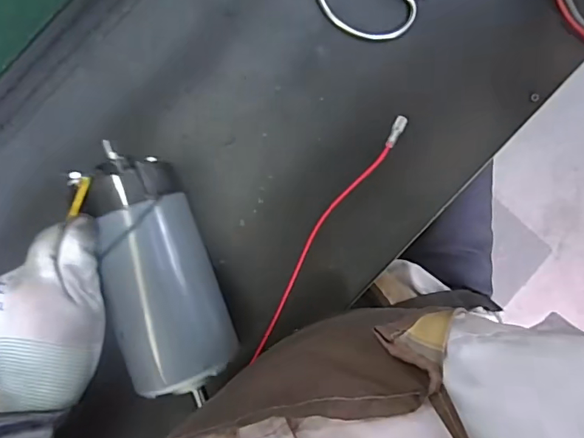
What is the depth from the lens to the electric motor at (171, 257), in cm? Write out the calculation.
Opposite edges: (107, 140), (200, 407)
Real span across the view: about 21.1 cm
Span in the image = sqrt((200 - 107)^2 + (407 - 140)^2) = 283 px
Focal length: about 470 px
Depth = focal length * real span / span in the image = 470 * 21.1 / 283 = 35.0 cm
